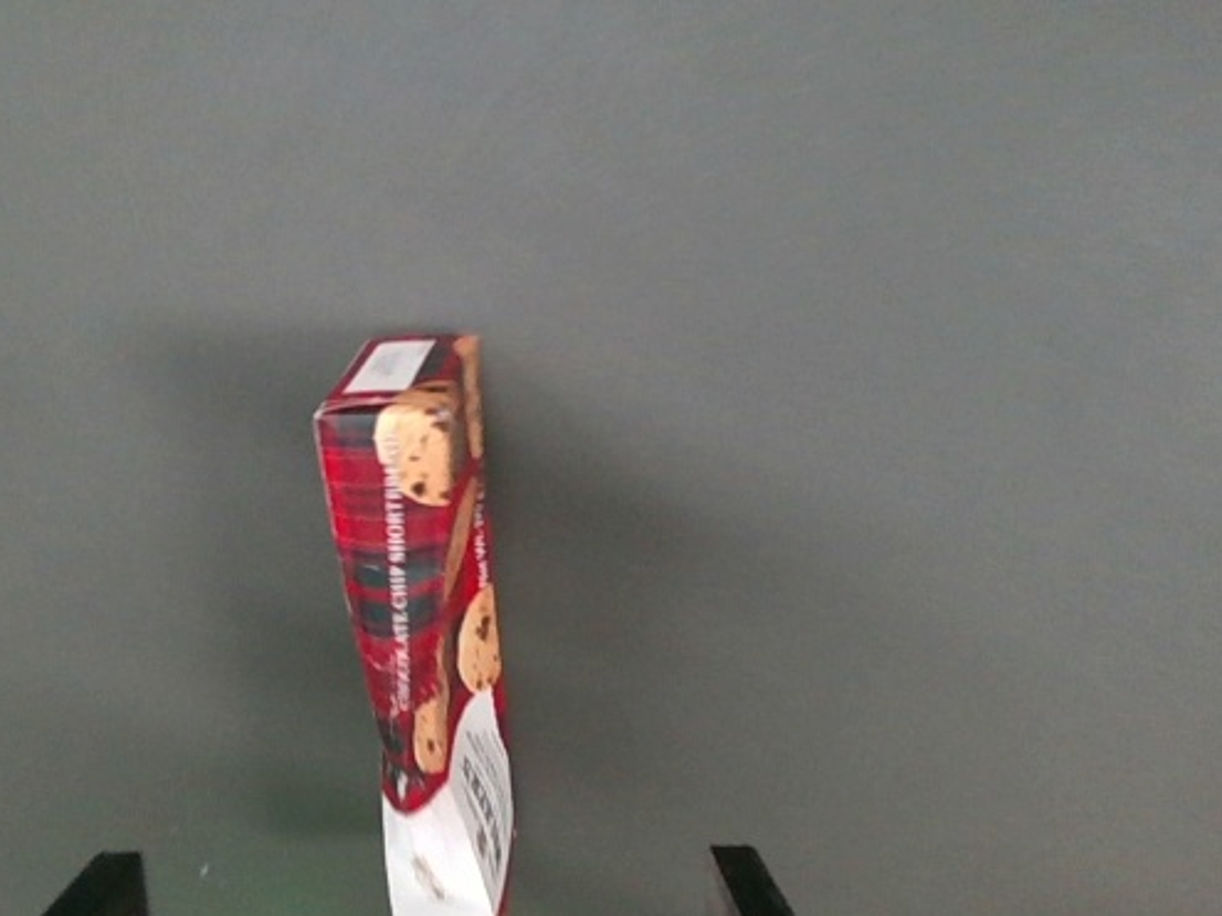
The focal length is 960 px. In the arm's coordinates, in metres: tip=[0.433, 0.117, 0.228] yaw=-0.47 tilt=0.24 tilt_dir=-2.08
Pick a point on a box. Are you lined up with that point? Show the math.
Box: pixel (398, 433)
Going straight down, the gripper lands at: (453, 524)
Gap right in the image ≈ -0.015 m
Gap up in the image ≈ 0.032 m
Image right, in the arm's axes = (cos(yaw), sin(yaw)) = (cos(-0.47), sin(-0.47)) = (0.892, -0.453)
Image up, in the arm's axes = (-sin(yaw), cos(yaw)) = (0.453, 0.892)
Move = gap right × image right + gap up × image up = -0.015 × (0.892, -0.453) + 0.032 × (0.453, 0.892) = (0.001, 0.035) m
Target = tip + move = (0.433, 0.117) + (0.001, 0.035) = (0.434, 0.152) m
Distance to move = √(0.001² + 0.035²) = 0.035 m
Lined up (within 0.02 m)? 0.035 ≥ 0.02, so no
